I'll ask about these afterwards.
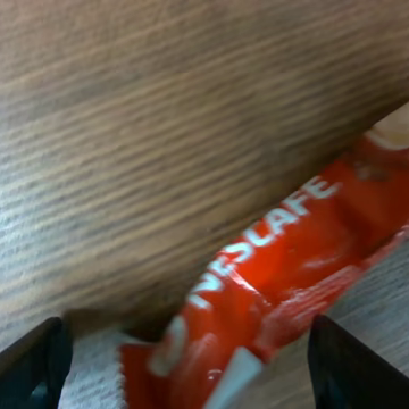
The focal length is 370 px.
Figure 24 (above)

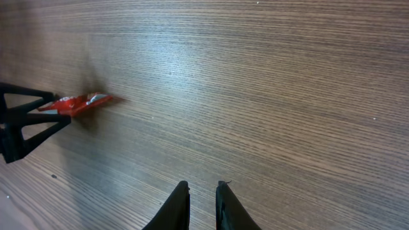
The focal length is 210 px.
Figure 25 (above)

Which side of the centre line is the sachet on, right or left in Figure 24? right
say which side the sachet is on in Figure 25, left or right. left
